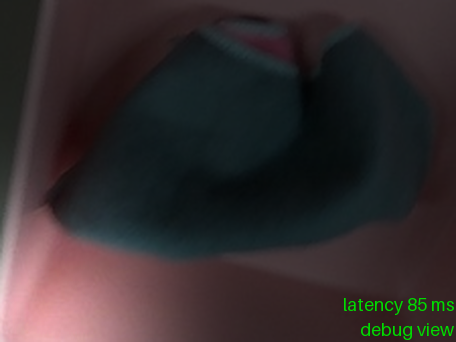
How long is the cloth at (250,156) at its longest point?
~175 mm

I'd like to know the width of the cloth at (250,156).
~108 mm

